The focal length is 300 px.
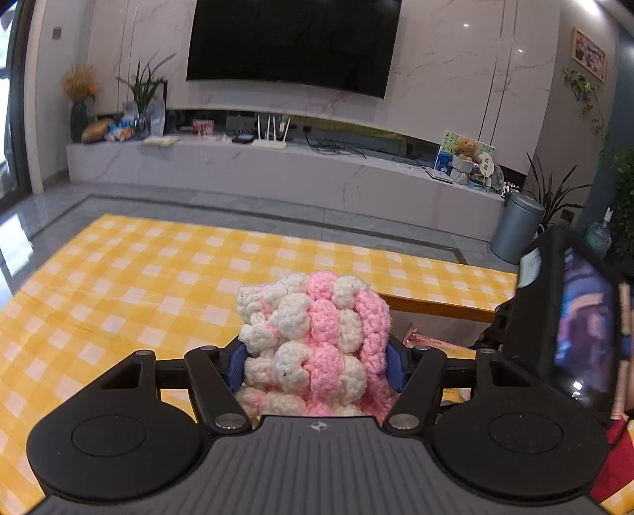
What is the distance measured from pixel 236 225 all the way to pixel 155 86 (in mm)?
1189

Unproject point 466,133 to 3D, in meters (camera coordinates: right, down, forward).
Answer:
(0.963, -0.884, 1.624)

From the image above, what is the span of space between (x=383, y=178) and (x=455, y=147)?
570 millimetres

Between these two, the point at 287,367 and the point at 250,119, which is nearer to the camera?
the point at 287,367

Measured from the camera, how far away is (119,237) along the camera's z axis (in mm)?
444

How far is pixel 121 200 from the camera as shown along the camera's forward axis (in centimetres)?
149.5

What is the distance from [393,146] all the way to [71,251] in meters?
1.802

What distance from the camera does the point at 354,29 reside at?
4.108ft

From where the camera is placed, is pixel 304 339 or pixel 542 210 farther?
pixel 542 210

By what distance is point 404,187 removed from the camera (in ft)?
5.321

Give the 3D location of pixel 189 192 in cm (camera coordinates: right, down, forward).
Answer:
(-80.3, -47.1, 167.7)

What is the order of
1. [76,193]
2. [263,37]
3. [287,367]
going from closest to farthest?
[287,367]
[263,37]
[76,193]

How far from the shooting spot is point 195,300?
0.358 metres

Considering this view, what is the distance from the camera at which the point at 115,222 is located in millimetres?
488

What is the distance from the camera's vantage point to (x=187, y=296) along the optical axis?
0.360m

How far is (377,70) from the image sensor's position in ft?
4.552

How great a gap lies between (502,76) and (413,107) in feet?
2.297

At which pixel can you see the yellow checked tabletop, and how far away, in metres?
(118, 293), 0.336 metres
